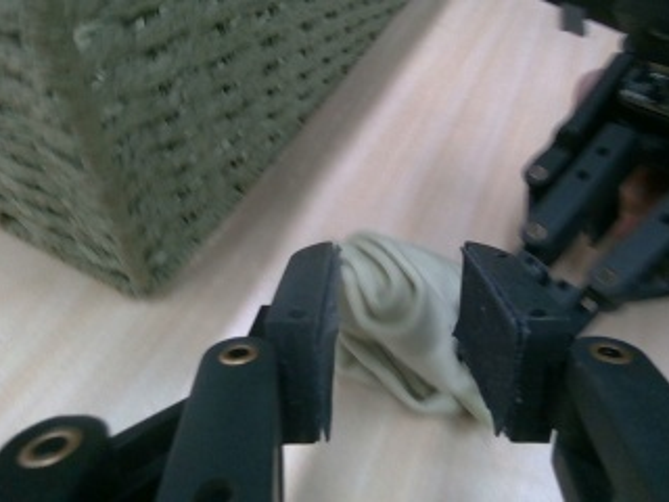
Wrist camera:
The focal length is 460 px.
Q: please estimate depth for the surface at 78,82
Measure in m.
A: 0.095 m.
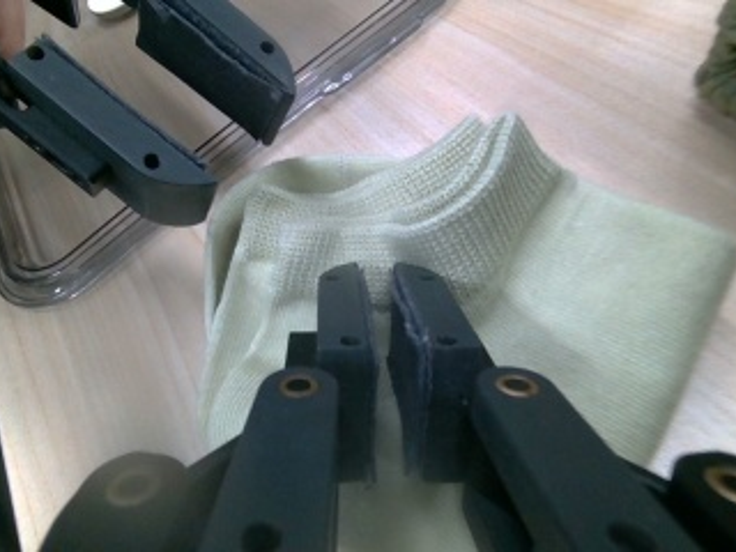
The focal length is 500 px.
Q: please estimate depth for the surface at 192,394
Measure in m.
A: 0.128 m.
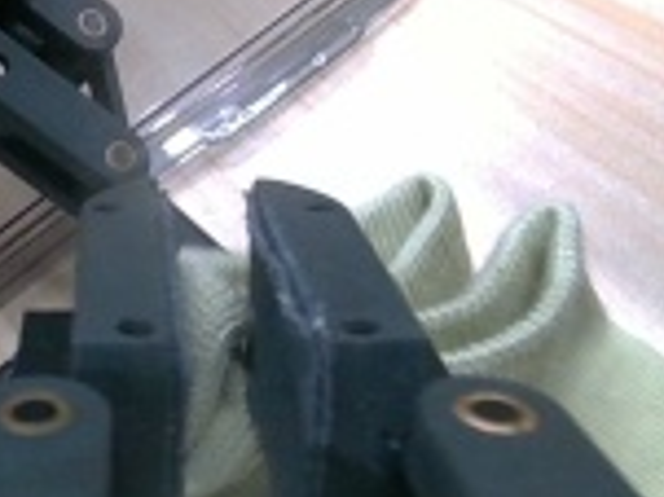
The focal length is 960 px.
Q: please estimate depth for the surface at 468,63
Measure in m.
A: 0.199 m.
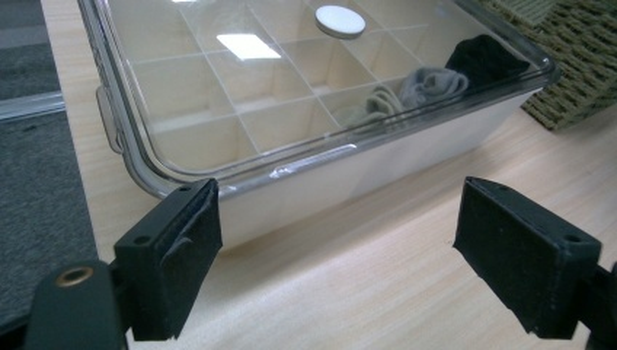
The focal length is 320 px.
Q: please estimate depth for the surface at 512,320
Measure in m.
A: 0.201 m.
